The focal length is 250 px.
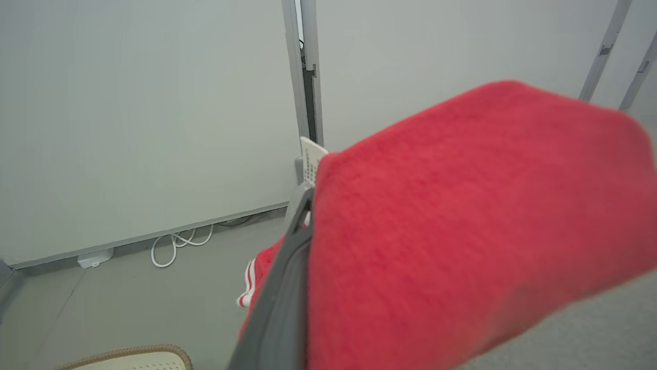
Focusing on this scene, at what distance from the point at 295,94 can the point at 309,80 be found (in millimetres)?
52

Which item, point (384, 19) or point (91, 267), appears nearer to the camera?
point (384, 19)

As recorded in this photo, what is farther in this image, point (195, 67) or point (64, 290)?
point (64, 290)

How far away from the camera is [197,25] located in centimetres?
54.9

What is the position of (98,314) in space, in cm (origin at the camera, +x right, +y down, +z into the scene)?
(-61.8, 35.7, 65.1)

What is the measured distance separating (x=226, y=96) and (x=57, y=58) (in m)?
0.35

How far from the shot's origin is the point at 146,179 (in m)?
0.69

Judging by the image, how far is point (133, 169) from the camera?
67.0 cm

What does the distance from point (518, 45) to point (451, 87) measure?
0.796 feet

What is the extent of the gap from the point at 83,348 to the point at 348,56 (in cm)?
99.6

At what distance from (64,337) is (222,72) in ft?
2.59

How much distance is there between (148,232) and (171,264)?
126 millimetres

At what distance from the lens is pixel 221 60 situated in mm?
598

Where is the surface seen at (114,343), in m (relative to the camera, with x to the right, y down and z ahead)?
(-0.523, 0.395, 0.591)

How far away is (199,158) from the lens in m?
0.71

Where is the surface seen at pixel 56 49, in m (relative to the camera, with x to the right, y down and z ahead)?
(-0.571, -0.283, 0.493)

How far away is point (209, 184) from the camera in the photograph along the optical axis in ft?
2.48

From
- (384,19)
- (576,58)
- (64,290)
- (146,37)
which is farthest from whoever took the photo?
(576,58)

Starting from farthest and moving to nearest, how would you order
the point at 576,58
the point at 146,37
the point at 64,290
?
the point at 576,58
the point at 64,290
the point at 146,37

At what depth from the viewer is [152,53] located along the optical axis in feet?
1.81

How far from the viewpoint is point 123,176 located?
0.67 meters

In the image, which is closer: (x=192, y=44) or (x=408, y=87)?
(x=192, y=44)

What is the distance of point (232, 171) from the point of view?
75.9cm
